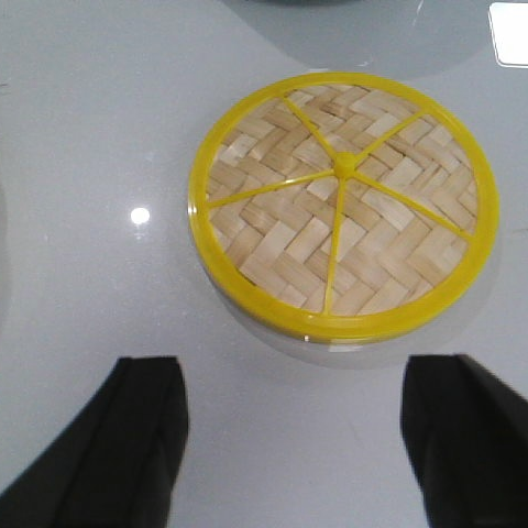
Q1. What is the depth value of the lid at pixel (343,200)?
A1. roughly 36.0 centimetres

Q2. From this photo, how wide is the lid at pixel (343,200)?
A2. roughly 21.6 centimetres

